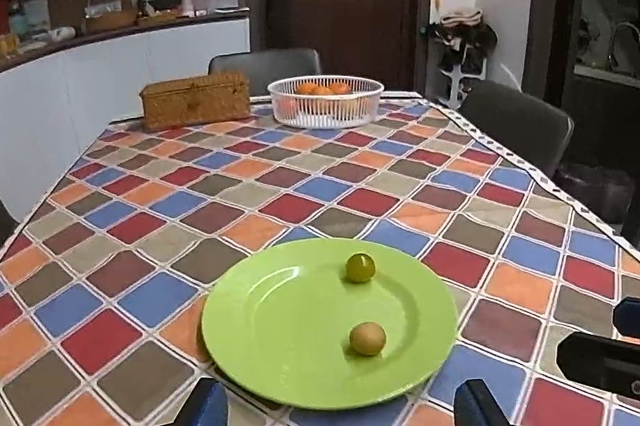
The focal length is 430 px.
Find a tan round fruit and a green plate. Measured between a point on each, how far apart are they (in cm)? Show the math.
Tan round fruit: pixel (367, 339), depth ≈ 33.6 cm
Green plate: pixel (274, 339), depth ≈ 36.1 cm
Gap across the image ≈ 7.7 cm
Depth gap = 36.1 − 33.6 = 2.5 cm
Distance = √(gap across the image² + depth gap²) = √(7.7² + 2.5²) = 8.1 cm
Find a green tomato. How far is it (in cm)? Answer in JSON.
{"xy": [360, 267], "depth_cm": 41.6}
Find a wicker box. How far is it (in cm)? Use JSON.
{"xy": [193, 102], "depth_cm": 89.4}
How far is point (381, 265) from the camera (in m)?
0.43
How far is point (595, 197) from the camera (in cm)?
201.8
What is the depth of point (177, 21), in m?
1.61
